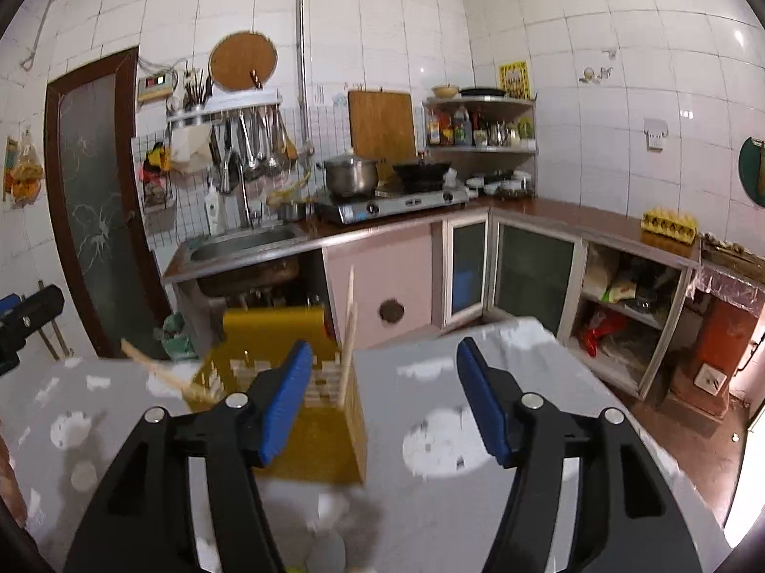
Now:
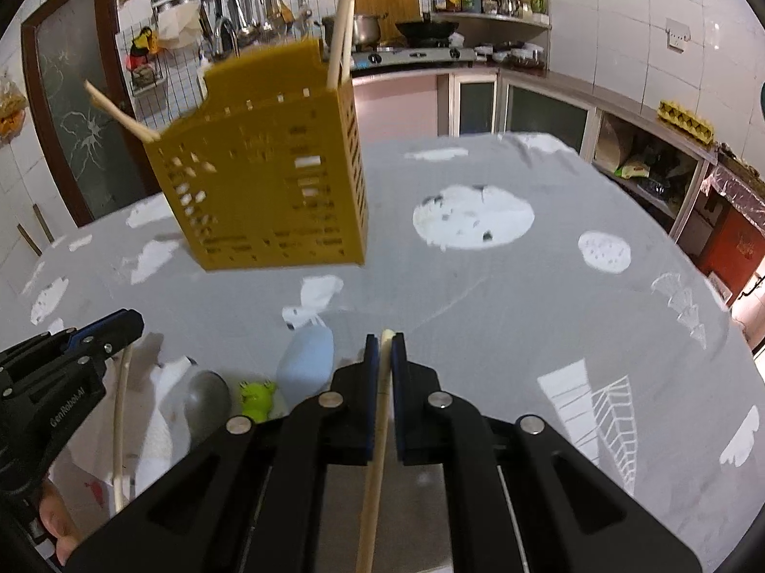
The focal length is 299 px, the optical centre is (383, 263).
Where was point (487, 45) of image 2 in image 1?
[478, 176]
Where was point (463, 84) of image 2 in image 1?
[456, 229]
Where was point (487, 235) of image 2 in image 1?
[460, 462]
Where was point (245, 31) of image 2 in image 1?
[251, 166]
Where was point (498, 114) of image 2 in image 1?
[489, 253]
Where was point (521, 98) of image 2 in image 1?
[511, 235]
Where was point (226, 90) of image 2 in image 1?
[245, 342]
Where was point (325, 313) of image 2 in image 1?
[338, 526]
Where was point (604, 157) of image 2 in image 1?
[592, 283]
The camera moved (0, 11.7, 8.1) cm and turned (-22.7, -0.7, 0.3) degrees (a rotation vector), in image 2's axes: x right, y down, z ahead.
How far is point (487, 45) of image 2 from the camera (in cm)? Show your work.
In image 1: (478, 176)
Lens distortion: too large to triangulate
Depth: about 150.8 cm
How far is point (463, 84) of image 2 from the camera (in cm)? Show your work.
In image 1: (456, 229)
Lens distortion: too large to triangulate
Depth: about 115.7 cm
